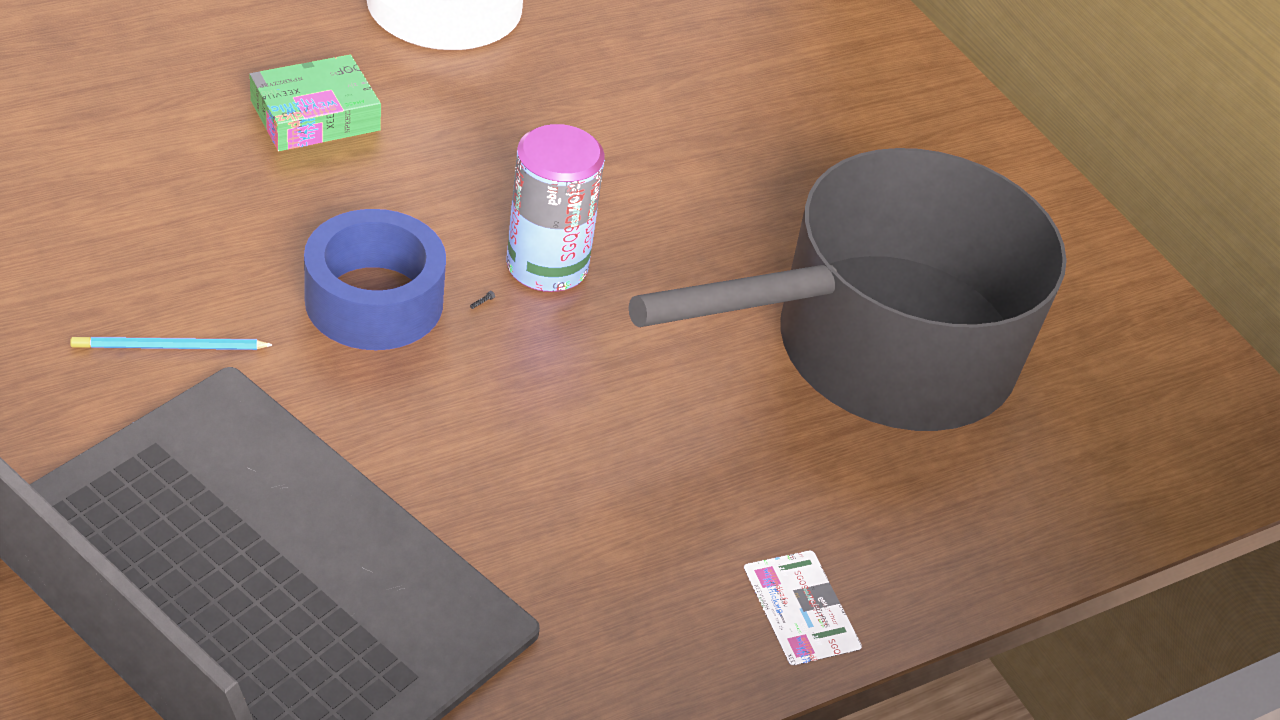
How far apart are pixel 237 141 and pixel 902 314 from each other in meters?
0.58

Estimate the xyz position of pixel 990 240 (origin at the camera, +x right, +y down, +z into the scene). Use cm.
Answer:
(28.2, -9.6, 140.1)

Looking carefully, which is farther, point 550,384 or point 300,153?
point 300,153

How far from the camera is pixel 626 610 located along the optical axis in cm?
117.0

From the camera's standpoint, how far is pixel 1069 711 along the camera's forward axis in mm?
1894

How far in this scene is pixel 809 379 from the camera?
133.8cm

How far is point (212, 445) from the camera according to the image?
3.963 feet

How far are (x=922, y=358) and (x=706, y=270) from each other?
0.23 meters

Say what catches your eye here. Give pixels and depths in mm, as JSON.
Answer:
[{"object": "pencil", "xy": [166, 343], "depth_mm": 1276}, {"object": "card", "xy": [802, 607], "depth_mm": 1190}]

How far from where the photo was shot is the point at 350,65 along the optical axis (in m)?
1.50

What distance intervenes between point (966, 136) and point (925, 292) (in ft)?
0.75

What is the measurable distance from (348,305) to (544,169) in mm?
176

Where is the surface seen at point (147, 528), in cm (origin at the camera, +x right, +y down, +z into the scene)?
(-32.6, 11.2, 115.2)

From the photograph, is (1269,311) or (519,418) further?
(1269,311)

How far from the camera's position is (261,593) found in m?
1.13

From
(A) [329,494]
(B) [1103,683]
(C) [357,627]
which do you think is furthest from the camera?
(B) [1103,683]

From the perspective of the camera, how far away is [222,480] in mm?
1188

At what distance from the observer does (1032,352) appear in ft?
4.59
